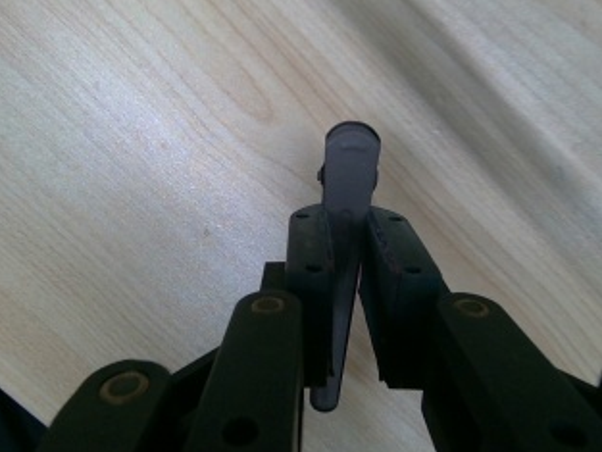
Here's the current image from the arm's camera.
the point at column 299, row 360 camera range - 2.4 in
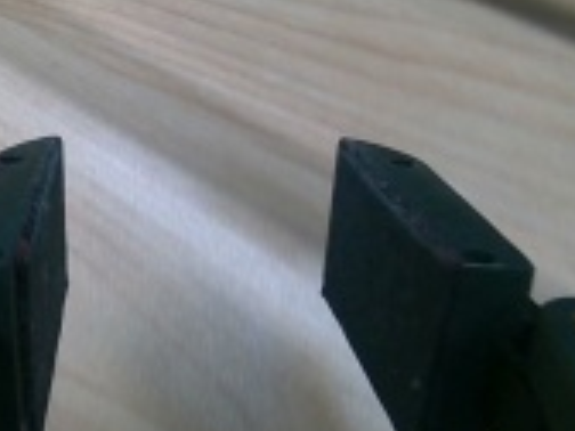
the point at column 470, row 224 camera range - 3.3 in
